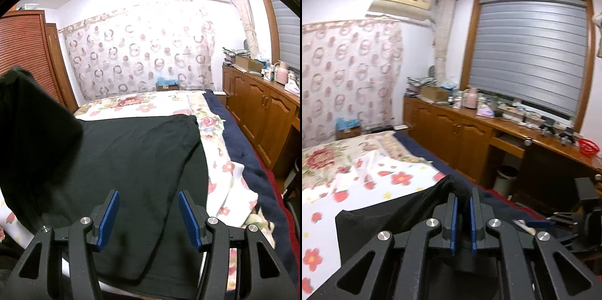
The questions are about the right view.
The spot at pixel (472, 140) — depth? 1.45 metres
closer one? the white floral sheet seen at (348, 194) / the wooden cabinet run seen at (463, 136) The white floral sheet
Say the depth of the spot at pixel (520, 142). 1.24 metres
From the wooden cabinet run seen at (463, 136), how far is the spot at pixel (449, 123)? 0.22 metres
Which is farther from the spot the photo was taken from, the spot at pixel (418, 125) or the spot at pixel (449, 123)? The spot at pixel (418, 125)
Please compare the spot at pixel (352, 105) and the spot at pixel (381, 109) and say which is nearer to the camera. The spot at pixel (352, 105)
